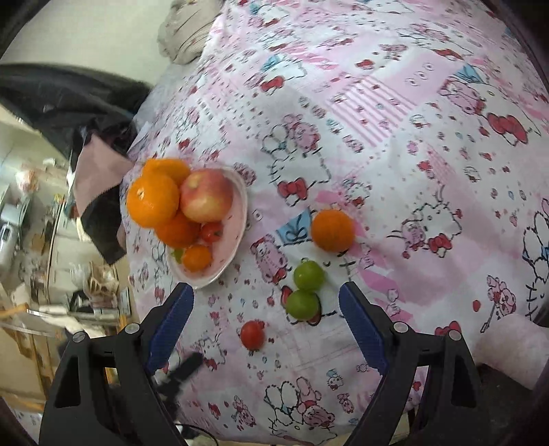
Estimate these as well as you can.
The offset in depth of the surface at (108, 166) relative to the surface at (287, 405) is 37.8 centimeters.
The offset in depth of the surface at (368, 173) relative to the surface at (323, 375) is 2.9 centimeters.
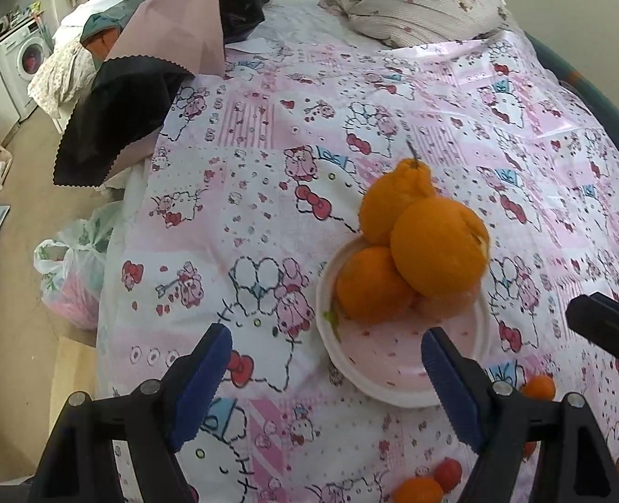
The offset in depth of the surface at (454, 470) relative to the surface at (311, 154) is -19.6 centimeters.
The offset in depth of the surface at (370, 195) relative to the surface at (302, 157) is -11.6 centimeters.
